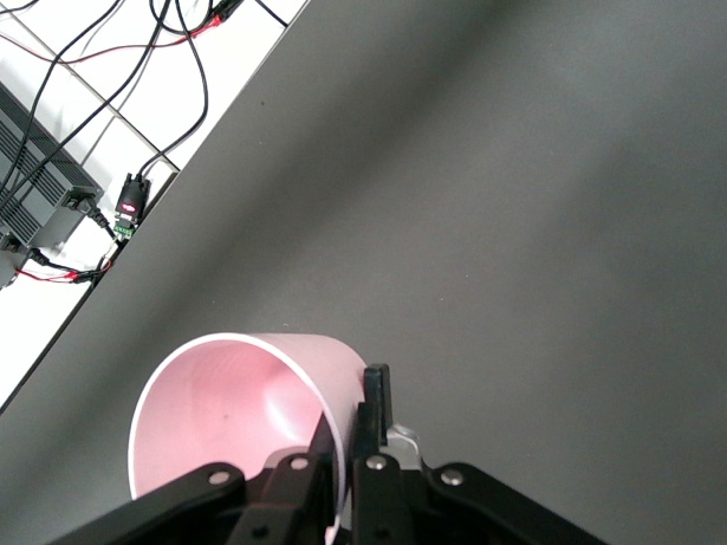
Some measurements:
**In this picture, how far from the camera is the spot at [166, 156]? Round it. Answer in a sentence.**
From the lens, the spot at [166, 156] is about 0.63 metres away.

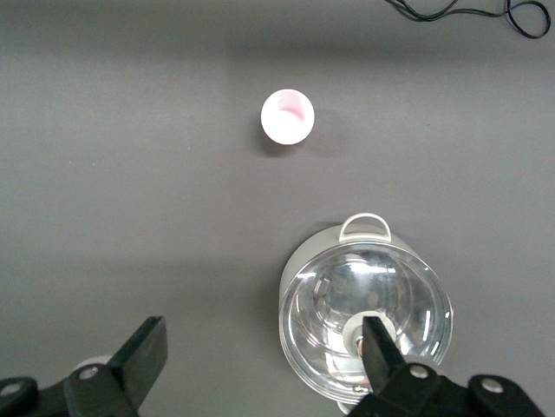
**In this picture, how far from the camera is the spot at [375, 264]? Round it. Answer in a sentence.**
From the lens, the spot at [375, 264] is about 0.55 metres away.

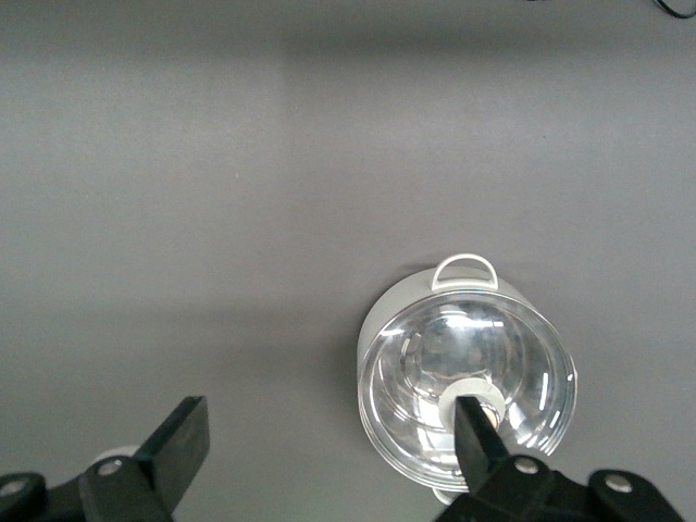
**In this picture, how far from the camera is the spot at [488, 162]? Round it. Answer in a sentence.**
From the lens, the spot at [488, 162] is about 0.55 metres away.

